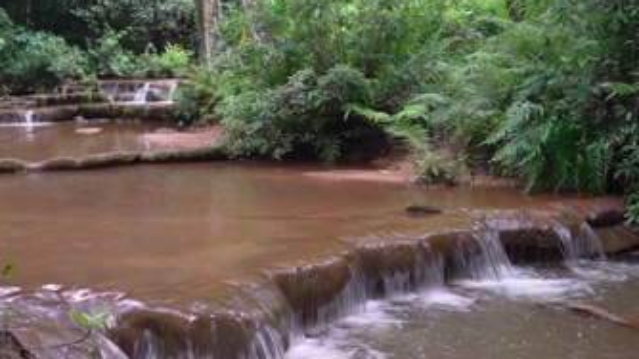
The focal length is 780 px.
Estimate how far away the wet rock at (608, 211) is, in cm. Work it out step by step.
Endpoints: (586, 216), (626, 213)
Physical size: about 36.9 cm
Size in the image = sqrt((626 - 586)^2 + (216 - 213)^2) = 40 px
Distance = focal length * physical size / size in the image = 780 * 36.9 / 40 = 719.5 cm
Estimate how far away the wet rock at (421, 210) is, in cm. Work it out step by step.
Endpoints: (404, 209), (442, 210)
Physical size: about 33.0 cm
Size in the image = sqrt((442 - 404)^2 + (210 - 209)^2) = 38 px
Distance = focal length * physical size / size in the image = 780 * 33.0 / 38 = 677.4 cm
